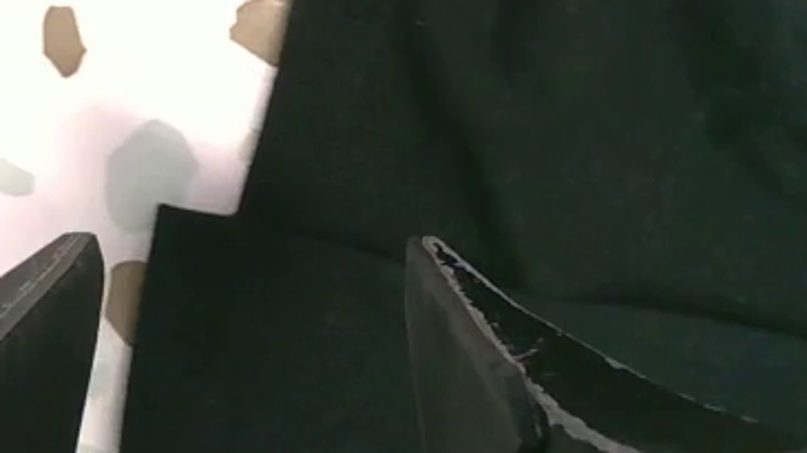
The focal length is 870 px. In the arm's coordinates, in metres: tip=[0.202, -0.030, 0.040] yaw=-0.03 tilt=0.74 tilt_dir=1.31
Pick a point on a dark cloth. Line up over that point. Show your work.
Dark cloth: at (640, 38)
Spot straight below the gripper: (224, 216)
Gap right in the image: about 0.086 m
Gap up in the image: about 0.038 m
Image right, in the arm's axes = (cos(yaw), sin(yaw)) = (cos(-0.03), sin(-0.03)) = (1.000, -0.030)
Image up, in the arm's axes = (-sin(yaw), cos(yaw)) = (0.030, 1.000)
Move = gap right * image right + gap up * image up = 0.086 * (1.000, -0.030) + 0.038 * (0.030, 1.000) = (0.087, 0.035) m
Goal = tip + move = (0.202, -0.030) + (0.087, 0.035) = (0.289, 0.005) m
Distance to move = sqrt(0.087^2 + 0.035^2) = 0.094 m
Lined up before moving (within 0.02 m)? 0.094 >= 0.02, so no
